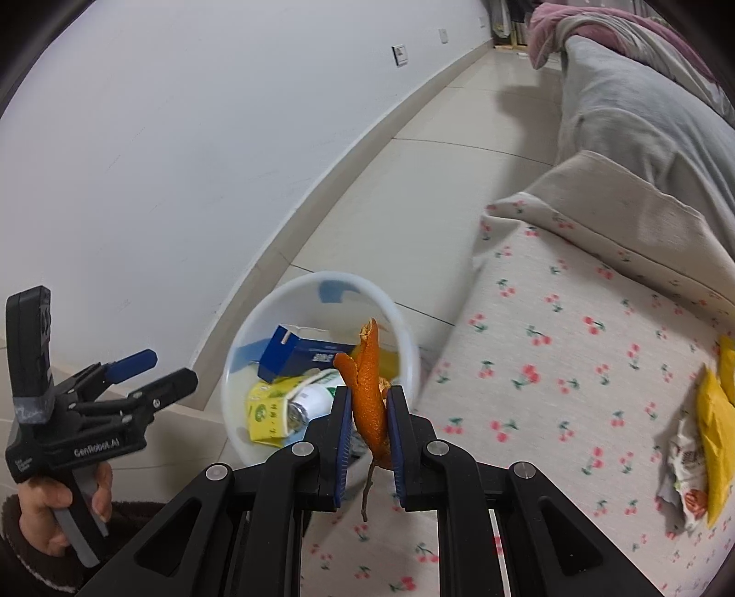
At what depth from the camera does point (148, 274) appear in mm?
410

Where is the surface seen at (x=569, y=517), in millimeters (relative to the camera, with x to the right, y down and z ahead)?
(48, 47, 43)

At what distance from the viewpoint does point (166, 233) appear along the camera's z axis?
16.30 inches

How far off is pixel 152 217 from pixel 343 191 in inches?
20.78

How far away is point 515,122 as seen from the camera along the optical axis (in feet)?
2.350

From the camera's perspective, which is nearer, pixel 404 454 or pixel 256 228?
pixel 404 454

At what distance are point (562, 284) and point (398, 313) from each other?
0.123m

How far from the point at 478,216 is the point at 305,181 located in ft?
1.426

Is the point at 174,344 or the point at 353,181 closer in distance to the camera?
the point at 174,344

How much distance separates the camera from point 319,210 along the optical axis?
70.9cm

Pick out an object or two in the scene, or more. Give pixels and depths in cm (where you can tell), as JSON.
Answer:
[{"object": "cherry-print cream bedspread", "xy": [551, 368], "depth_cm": 15.0}, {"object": "crumpled printed packet", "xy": [685, 478]}, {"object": "grey quilt", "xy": [634, 138]}]

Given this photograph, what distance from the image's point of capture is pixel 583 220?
0.146 meters

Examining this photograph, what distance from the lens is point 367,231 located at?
66.7cm

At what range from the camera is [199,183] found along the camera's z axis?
425mm

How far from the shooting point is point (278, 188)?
0.586m

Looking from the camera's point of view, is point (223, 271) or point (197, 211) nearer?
point (197, 211)

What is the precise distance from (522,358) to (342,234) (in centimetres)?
60.6

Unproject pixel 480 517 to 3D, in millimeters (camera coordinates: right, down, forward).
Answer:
(25, 44, 50)
